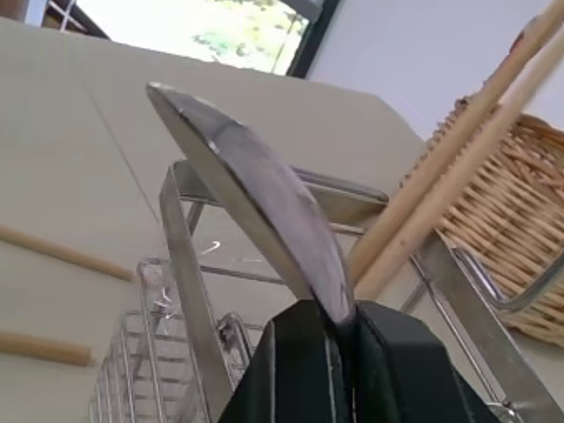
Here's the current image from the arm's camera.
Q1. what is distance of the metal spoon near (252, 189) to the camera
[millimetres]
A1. 96 millimetres

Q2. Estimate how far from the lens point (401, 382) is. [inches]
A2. 2.8 inches

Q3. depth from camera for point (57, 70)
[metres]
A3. 0.496 metres

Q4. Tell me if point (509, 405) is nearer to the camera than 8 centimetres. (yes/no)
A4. no

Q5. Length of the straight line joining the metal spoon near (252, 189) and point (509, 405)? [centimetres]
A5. 9.9 centimetres

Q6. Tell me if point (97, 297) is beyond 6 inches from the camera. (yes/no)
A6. yes

